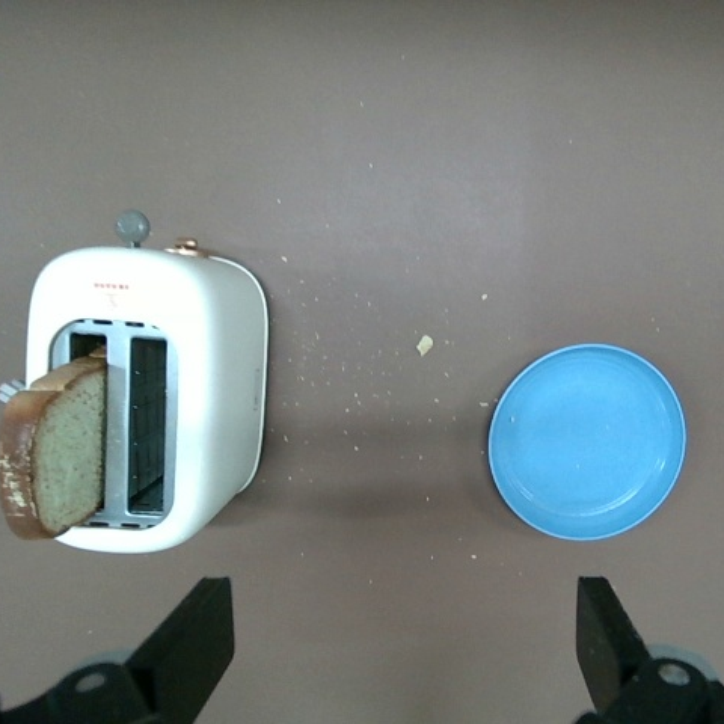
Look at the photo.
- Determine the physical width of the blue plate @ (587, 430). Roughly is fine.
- I'd put it at 8 inches.
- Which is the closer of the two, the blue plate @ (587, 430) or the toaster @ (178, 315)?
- Going with the toaster.
